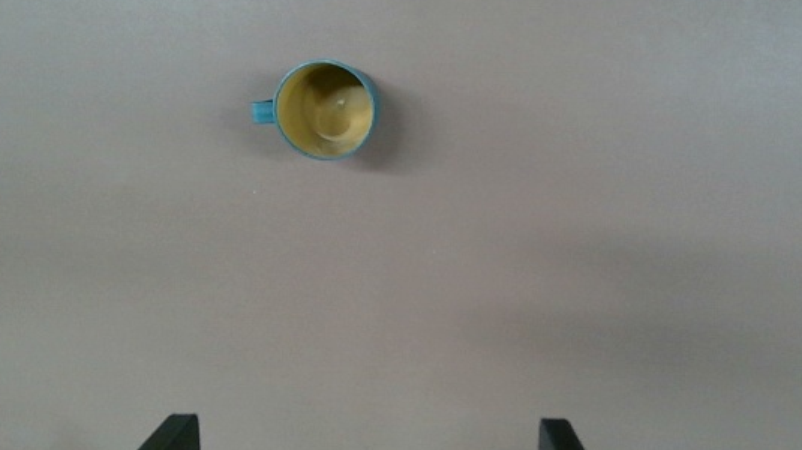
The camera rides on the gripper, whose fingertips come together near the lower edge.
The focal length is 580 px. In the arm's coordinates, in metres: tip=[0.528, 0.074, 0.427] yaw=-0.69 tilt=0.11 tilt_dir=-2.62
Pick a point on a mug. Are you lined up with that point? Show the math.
Mug: at (321, 108)
Going straight down, the gripper lands at: (413, 188)
Gap right in the picture ≈ -0.088 m
Gap up in the picture ≈ 0.078 m
Picture right, in the arm's axes = (cos(yaw), sin(yaw)) = (cos(-0.69), sin(-0.69)) = (0.771, -0.637)
Picture up, in the arm's axes = (-sin(yaw), cos(yaw)) = (0.637, 0.771)
Move = gap right * picture right + gap up * picture up = -0.088 * (0.771, -0.637) + 0.078 * (0.637, 0.771) = (-0.018, 0.116) m
Goal = tip + move = (0.528, 0.074) + (-0.018, 0.116) = (0.510, 0.190) m
Distance to move = sqrt((-0.018)^2 + 0.116^2) = 0.117 m
Lined up (within 0.02 m)? 0.117 >= 0.02, so no
